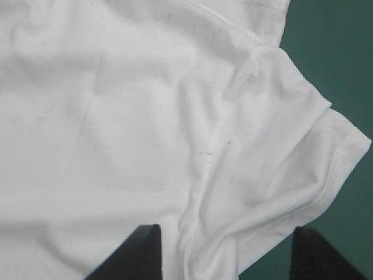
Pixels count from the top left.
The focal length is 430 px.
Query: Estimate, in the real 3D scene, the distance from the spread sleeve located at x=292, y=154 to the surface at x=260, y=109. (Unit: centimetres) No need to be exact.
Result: roughly 5 cm
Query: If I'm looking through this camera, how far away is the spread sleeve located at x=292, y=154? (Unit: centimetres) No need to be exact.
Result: roughly 36 cm
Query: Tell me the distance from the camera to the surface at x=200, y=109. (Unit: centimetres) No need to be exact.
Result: roughly 37 cm
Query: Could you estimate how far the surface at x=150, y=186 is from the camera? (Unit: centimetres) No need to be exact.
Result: roughly 36 cm
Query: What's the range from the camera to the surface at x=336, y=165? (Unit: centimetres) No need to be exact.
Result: roughly 35 cm
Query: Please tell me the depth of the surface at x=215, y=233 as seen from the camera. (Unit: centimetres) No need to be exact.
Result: roughly 35 cm
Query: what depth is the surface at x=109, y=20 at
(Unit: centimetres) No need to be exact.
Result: roughly 40 cm
